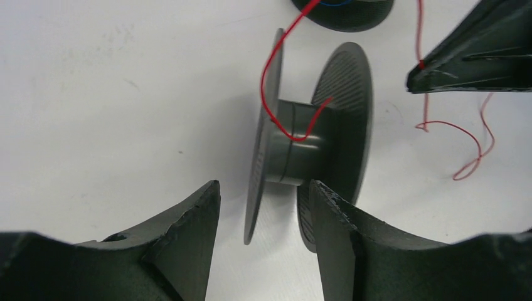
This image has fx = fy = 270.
if the gripper stays where it is, does the thin flange @ column 344, row 83 have to go left to line up with it? True or false?
True.
Which sideways direction, as seen in the image, moves the gripper toward the spool @ column 327, row 158?
Right.
Picture-wise, does getting the spool @ column 327, row 158 to the thin flange @ column 344, row 83 require moving it down or up?
Up.
